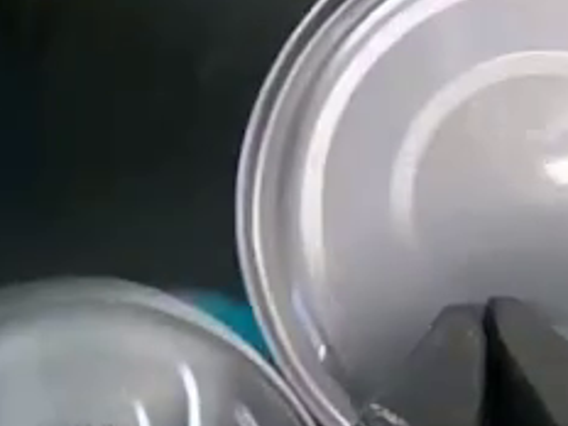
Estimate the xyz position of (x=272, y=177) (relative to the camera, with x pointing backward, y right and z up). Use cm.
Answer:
(-14.1, -0.1, 0.6)

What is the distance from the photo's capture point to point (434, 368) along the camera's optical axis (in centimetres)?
8.3

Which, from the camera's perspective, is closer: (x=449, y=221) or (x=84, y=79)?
(x=449, y=221)

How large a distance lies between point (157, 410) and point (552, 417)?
85mm

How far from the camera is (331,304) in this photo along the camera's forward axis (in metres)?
0.136

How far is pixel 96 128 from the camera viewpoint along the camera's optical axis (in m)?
0.155

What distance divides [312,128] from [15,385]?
0.069 m

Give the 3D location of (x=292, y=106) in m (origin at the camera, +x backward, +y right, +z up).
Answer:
(-0.140, 0.002, 0.018)

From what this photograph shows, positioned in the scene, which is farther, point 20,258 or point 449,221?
point 20,258

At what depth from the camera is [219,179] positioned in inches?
5.75

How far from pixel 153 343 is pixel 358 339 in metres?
0.036

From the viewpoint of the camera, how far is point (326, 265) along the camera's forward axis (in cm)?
13.7

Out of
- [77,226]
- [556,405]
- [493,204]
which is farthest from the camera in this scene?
[77,226]

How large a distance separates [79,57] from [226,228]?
1.71 inches

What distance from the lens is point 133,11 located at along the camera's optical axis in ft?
0.506

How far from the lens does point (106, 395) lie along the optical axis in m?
0.144

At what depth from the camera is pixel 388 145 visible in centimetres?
13.3

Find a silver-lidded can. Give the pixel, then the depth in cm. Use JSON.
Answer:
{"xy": [564, 167], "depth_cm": 12.2}
